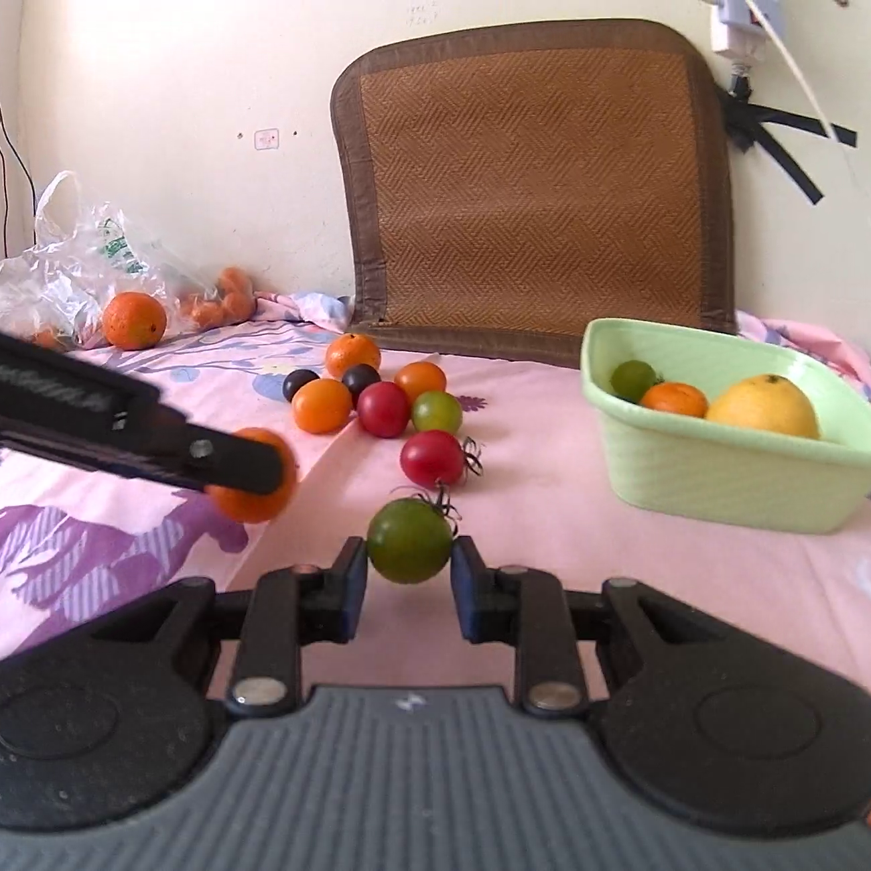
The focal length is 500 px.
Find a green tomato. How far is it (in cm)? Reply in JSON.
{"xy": [409, 537], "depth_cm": 13.7}
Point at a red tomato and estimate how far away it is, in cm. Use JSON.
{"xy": [382, 407], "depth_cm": 26.8}
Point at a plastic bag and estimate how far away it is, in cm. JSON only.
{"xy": [47, 295], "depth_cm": 47.9}
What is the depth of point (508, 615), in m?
0.096
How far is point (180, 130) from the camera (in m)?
0.510
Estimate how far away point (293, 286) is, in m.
0.566
